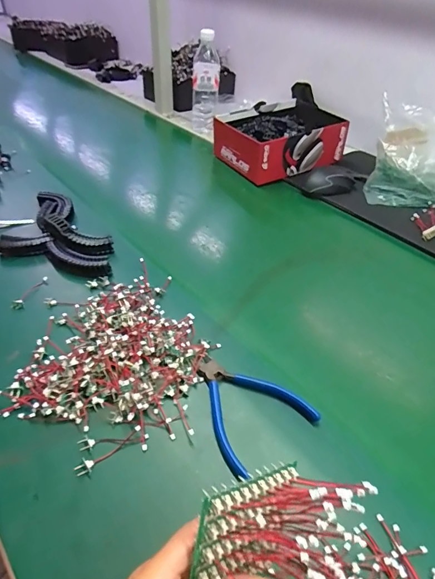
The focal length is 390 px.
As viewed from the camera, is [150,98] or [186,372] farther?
[150,98]

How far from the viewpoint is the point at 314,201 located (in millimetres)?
792

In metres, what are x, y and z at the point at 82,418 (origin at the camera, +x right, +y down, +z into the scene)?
(-0.137, 0.131, 0.392)

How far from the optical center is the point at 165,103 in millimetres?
1195

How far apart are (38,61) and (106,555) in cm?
184.0

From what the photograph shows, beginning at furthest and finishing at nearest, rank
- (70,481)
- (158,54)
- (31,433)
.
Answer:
(158,54) > (31,433) > (70,481)

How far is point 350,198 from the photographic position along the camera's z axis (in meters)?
0.796

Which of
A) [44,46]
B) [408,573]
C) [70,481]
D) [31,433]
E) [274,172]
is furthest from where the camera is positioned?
[44,46]

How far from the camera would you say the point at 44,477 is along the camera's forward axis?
35.0 cm

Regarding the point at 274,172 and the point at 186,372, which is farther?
the point at 274,172

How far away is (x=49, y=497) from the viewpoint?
1.110 ft

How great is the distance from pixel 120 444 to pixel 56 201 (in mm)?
452

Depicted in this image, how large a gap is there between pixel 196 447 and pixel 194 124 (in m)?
0.905

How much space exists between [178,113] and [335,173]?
572 millimetres

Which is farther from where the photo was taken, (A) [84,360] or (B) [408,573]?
(A) [84,360]

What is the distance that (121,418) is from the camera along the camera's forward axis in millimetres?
393

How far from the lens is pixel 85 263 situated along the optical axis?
1.834 feet

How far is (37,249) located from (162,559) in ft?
1.578

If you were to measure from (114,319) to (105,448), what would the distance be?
0.160 m

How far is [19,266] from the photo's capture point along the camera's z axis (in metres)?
0.600

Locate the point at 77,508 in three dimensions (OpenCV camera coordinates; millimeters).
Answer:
(-121, 190, 336)

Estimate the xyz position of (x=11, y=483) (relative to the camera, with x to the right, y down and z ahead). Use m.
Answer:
(-0.184, 0.174, 0.348)

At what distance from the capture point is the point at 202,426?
1.316 feet
